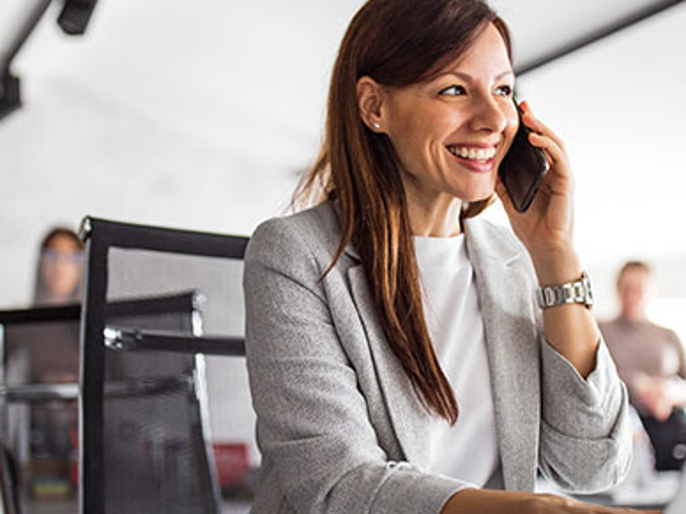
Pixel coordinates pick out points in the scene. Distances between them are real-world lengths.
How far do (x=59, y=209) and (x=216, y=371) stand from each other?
5.28 m

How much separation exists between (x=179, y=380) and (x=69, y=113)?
5.45m

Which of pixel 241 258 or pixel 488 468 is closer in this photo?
pixel 488 468

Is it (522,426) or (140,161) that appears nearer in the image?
(522,426)

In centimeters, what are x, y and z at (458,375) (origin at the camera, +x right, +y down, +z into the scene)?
(12, 12, 127)

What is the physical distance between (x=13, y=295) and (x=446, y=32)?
5.60 m

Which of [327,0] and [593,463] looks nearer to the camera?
[593,463]

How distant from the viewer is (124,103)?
6.87m

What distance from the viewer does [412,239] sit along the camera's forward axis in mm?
1306

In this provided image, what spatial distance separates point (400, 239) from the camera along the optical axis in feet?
4.15

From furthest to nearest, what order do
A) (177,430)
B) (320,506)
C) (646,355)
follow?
(646,355), (177,430), (320,506)

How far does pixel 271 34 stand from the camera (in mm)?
5670

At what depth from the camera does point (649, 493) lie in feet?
10.4

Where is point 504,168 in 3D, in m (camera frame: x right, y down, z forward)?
(0.17, -0.09, 1.32)

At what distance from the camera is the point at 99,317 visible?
152 centimetres

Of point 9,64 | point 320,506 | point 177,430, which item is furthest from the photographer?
point 9,64

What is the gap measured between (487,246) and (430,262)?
7 centimetres

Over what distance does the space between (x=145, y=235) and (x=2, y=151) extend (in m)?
5.35

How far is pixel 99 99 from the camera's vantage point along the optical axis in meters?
6.87

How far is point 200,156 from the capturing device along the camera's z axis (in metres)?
7.05

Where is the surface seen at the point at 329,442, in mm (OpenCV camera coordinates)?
(-12, 165, 1099)

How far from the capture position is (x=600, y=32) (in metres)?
5.32

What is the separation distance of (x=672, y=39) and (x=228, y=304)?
394cm
